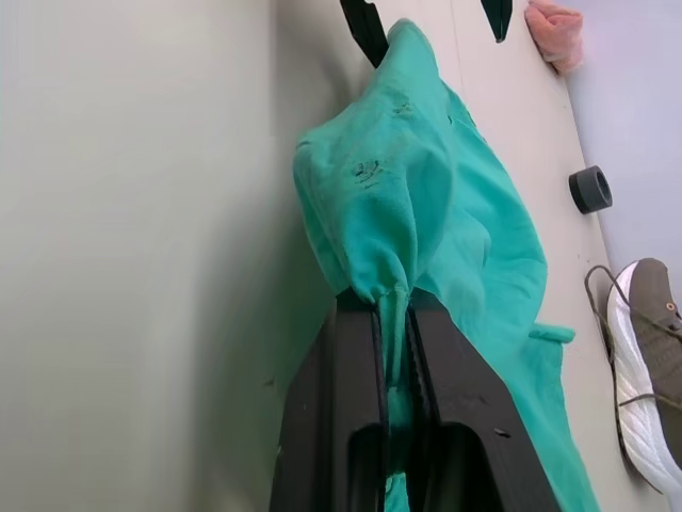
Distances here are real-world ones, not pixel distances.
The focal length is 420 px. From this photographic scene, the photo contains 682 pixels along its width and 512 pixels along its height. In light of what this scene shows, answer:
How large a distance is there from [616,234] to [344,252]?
717mm

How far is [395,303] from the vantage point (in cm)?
7.9

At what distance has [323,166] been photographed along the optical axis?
114 mm

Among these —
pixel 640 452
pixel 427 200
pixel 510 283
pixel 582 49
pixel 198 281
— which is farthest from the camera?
pixel 582 49

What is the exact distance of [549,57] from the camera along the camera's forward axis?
2.289 feet

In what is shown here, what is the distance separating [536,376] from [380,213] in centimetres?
28.9

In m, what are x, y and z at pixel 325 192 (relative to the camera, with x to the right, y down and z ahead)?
(-0.003, -0.016, 0.104)

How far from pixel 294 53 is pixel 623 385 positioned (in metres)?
0.52

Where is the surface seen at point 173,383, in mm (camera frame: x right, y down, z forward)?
(-55, 42, 140)

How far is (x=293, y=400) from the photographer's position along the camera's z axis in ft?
0.21

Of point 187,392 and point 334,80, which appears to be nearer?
point 187,392

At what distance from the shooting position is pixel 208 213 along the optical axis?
0.17 meters

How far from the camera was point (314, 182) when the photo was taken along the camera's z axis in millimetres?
112

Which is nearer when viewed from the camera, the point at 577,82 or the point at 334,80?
the point at 334,80

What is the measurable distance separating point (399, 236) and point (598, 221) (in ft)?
2.32

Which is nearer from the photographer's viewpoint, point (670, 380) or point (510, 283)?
point (510, 283)

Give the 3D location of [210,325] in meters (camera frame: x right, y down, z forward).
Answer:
(-0.047, 0.026, 0.155)

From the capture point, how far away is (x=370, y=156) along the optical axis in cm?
10.7

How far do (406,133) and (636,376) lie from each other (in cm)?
53.2

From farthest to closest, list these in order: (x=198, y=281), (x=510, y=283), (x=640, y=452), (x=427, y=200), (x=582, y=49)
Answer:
(x=582, y=49)
(x=640, y=452)
(x=510, y=283)
(x=198, y=281)
(x=427, y=200)

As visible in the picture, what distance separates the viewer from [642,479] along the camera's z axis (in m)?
0.49

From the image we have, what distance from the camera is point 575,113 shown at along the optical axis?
738 millimetres
